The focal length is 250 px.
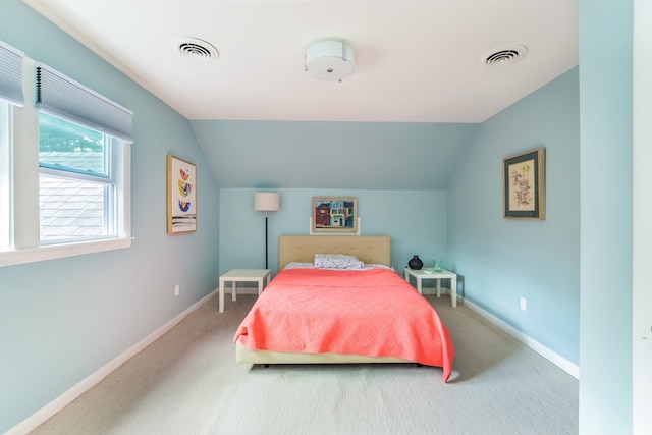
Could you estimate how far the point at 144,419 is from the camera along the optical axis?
4.90 ft

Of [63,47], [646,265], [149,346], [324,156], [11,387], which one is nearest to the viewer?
[646,265]

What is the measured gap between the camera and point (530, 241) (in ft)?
7.79

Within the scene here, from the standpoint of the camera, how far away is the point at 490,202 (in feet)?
9.55

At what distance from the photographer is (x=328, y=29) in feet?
5.03

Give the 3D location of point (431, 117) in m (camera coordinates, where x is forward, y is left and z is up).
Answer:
(2.90, -1.20, 1.14)

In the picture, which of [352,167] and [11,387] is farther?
[352,167]

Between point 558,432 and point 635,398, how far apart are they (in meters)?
1.02

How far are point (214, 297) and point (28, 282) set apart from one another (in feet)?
7.71

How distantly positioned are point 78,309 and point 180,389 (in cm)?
86

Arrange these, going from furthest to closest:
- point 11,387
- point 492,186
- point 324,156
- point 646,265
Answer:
point 324,156
point 492,186
point 11,387
point 646,265

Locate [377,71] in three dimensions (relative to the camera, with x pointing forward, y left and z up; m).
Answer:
(1.97, -0.40, 1.13)

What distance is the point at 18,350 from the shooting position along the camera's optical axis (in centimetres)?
134

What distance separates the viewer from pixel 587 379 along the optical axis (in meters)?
0.91

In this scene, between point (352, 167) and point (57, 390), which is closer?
point (57, 390)

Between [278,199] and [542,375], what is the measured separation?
10.9 ft

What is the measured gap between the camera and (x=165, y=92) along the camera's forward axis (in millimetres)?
2367

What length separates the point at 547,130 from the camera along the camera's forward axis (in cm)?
216

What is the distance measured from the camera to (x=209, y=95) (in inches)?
95.1

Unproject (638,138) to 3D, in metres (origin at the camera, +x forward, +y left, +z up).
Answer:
(0.75, -0.93, 0.24)

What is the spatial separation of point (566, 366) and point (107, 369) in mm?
3468

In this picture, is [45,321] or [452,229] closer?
[45,321]

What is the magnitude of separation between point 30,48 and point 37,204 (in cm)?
86
